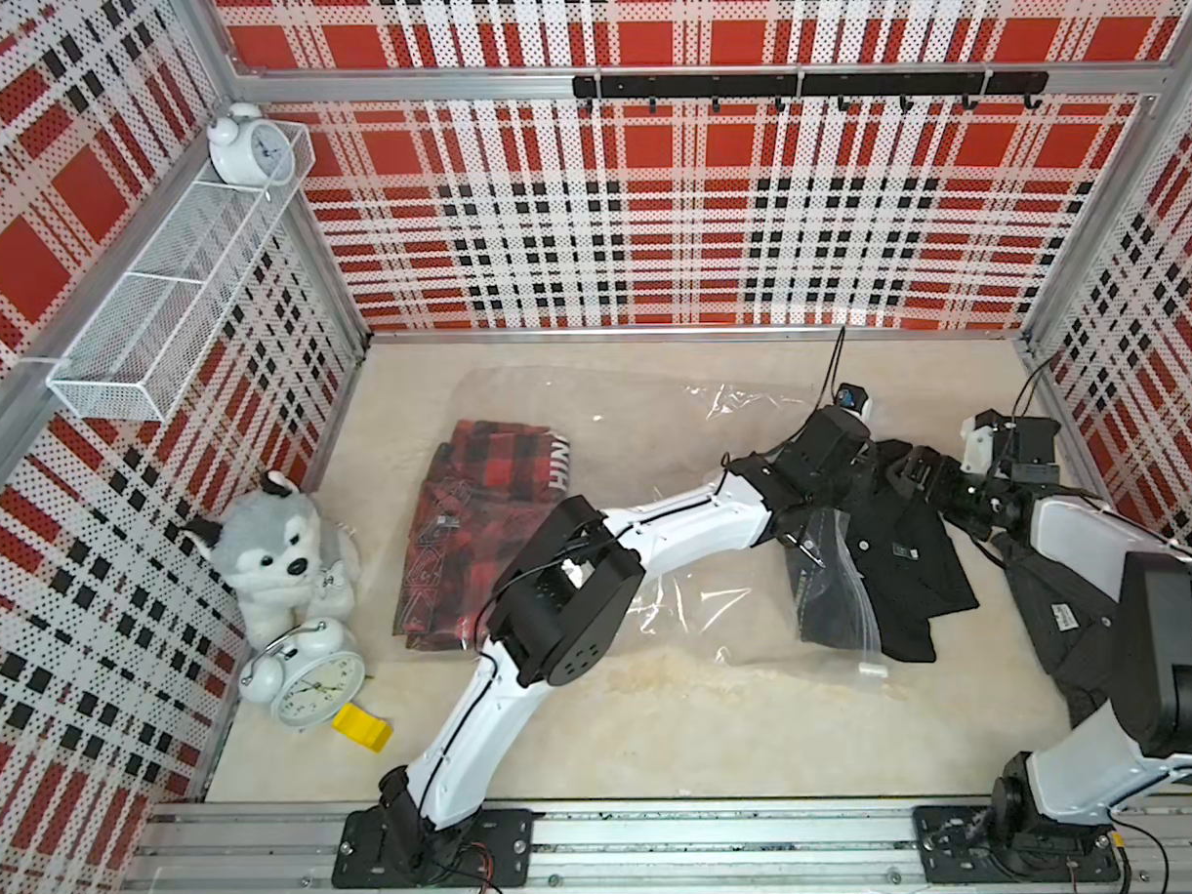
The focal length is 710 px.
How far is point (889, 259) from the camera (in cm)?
119.3
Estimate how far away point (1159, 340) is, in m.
0.979
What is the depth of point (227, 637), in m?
0.914
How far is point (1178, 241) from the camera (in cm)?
94.1
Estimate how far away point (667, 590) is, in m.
0.888
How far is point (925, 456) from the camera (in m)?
0.877
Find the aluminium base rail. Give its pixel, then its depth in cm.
(608, 879), 74.2 cm
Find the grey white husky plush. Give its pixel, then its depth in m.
(288, 565), 0.782 m
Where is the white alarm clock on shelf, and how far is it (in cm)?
(246, 147), 81.3 cm
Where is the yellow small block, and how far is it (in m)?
(357, 724), 0.815 m
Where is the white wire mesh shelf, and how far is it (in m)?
(135, 359), 0.694 m
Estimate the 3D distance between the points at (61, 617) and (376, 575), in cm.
33.6
